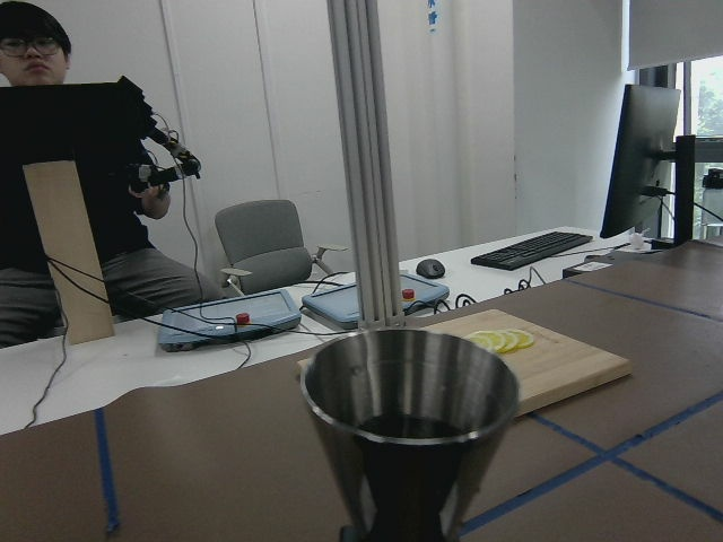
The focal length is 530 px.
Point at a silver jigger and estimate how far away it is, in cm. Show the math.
Pixel: (395, 473)
Edge pixels: (320, 435), (502, 435)
Apparent size = 502 − 320 = 182 px
True size ≈ 5.7 cm
Distance from the camera = focal length × true size / apparent size = 530 × 5.7 / 182 = 16.6 cm
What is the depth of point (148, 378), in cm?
96.4
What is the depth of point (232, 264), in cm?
239.0
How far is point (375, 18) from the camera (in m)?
0.69
